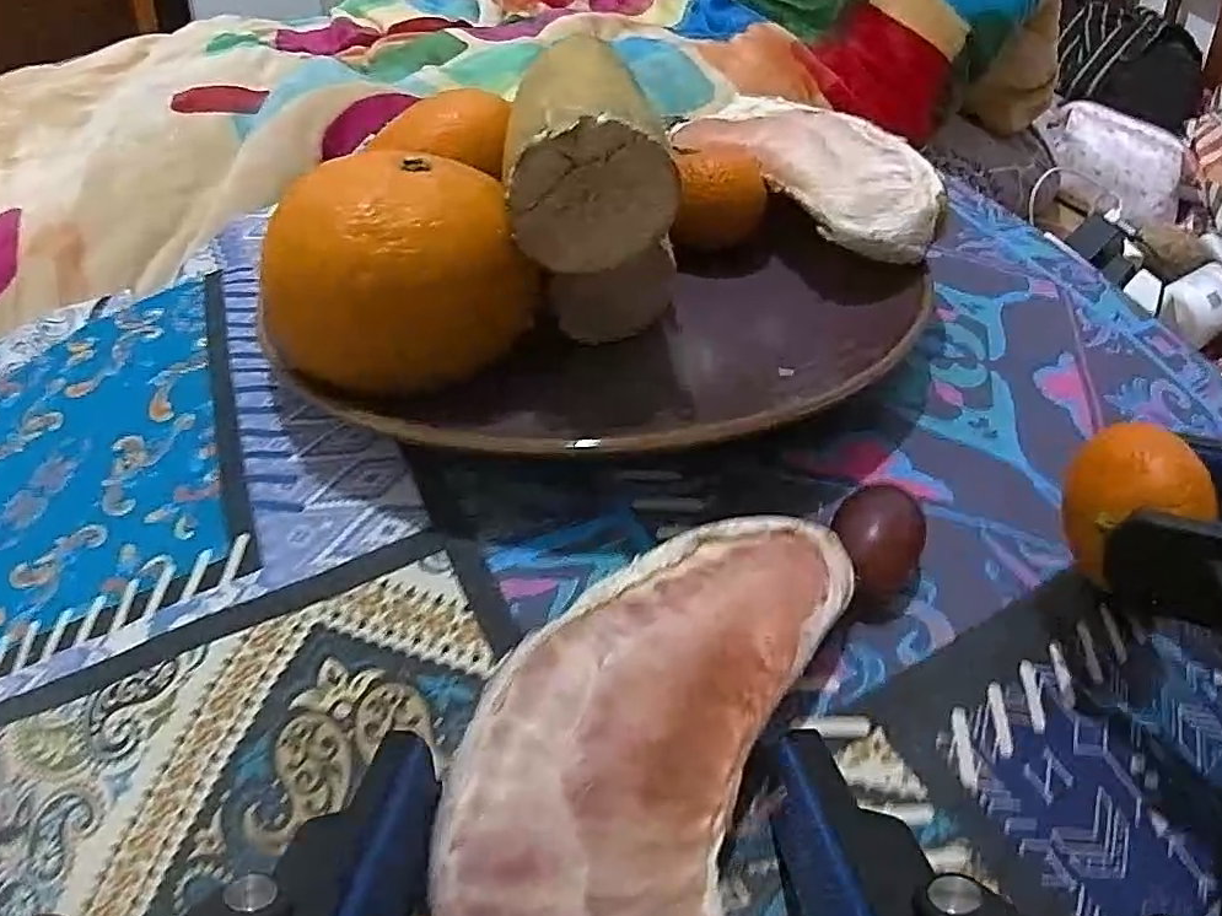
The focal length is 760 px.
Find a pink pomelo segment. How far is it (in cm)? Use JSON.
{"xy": [628, 809], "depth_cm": 10.3}
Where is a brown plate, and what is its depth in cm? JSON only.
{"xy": [726, 367], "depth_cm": 18.4}
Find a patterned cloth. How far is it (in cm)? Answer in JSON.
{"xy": [112, 551], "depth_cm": 15.9}
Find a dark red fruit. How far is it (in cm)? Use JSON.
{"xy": [879, 533], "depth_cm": 13.9}
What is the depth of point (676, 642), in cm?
11.6
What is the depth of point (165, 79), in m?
0.507
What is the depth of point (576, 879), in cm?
9.7
